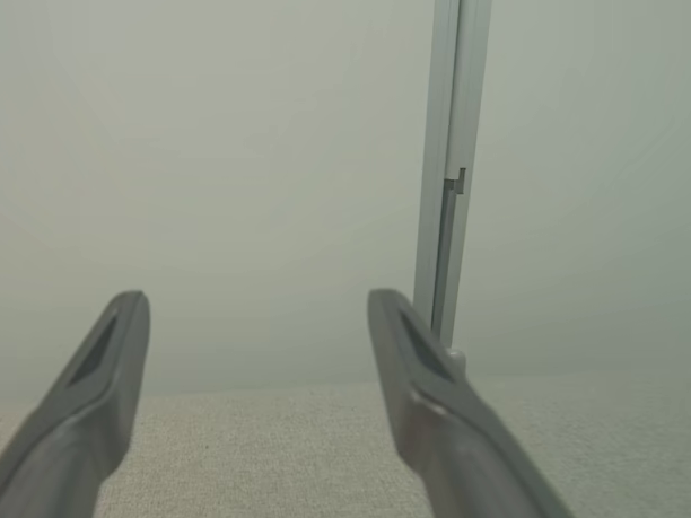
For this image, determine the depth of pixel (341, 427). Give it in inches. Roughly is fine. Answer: roughly 16 in
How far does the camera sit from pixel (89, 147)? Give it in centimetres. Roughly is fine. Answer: roughly 60 cm
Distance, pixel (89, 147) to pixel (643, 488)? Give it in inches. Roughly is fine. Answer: roughly 23 in
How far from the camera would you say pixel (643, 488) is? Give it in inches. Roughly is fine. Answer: roughly 14 in
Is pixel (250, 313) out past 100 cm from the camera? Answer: no
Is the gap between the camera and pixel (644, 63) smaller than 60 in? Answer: yes
